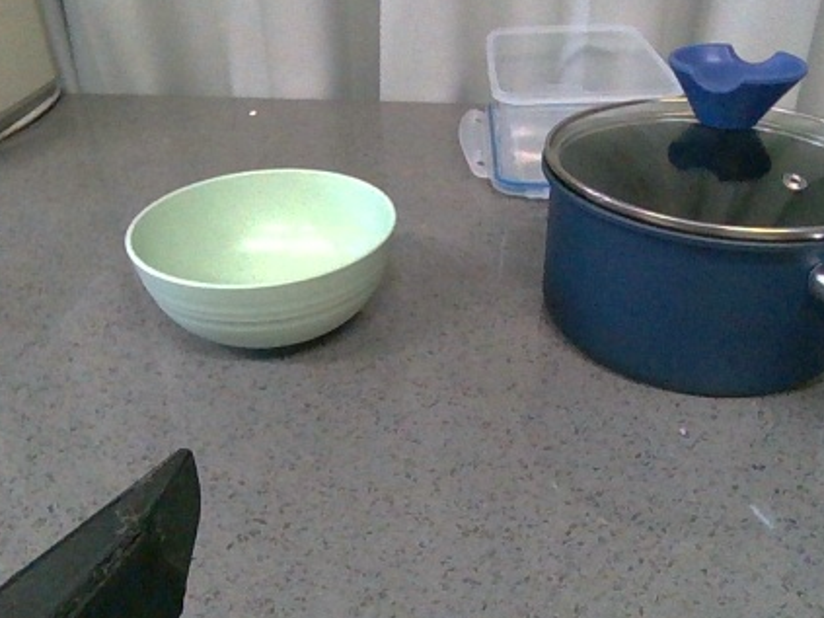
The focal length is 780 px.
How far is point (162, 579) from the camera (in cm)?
8.8
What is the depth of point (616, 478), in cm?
31.1
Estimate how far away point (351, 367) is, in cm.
37.6
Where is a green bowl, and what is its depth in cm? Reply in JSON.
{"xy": [258, 260], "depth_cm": 43.9}
